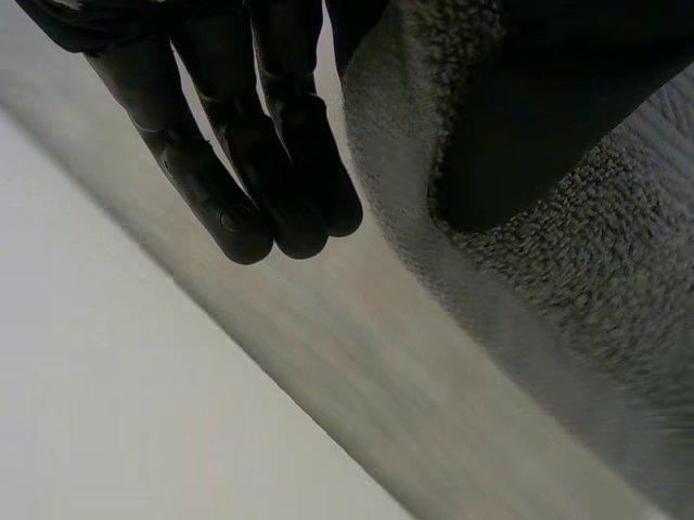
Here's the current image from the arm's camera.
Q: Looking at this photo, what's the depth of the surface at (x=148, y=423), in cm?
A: The camera sees the surface at (x=148, y=423) at a depth of 57.0 centimeters.
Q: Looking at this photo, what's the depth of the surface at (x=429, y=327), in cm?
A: The camera sees the surface at (x=429, y=327) at a depth of 52.9 centimeters.
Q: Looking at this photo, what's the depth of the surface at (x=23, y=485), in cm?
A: The camera sees the surface at (x=23, y=485) at a depth of 53.5 centimeters.
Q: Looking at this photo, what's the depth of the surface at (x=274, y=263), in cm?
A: The camera sees the surface at (x=274, y=263) at a depth of 57.8 centimeters.
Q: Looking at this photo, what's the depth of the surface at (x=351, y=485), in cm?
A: The camera sees the surface at (x=351, y=485) at a depth of 56.0 centimeters.
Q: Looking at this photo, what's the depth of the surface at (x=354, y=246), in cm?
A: The camera sees the surface at (x=354, y=246) at a depth of 54.6 centimeters.
